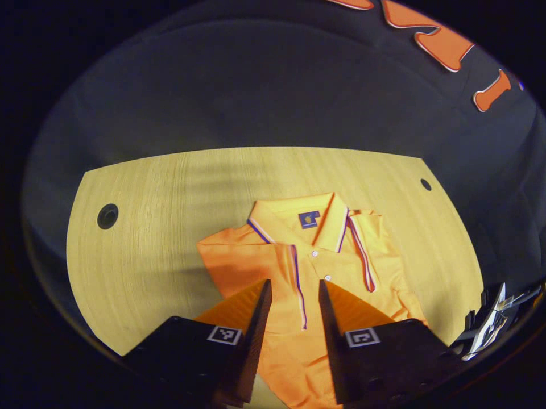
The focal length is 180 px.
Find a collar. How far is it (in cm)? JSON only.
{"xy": [272, 229], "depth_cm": 28.1}
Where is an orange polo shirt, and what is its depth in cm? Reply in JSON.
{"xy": [307, 240], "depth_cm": 29.1}
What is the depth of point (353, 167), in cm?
43.8
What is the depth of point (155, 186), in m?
0.272
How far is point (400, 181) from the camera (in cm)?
46.8
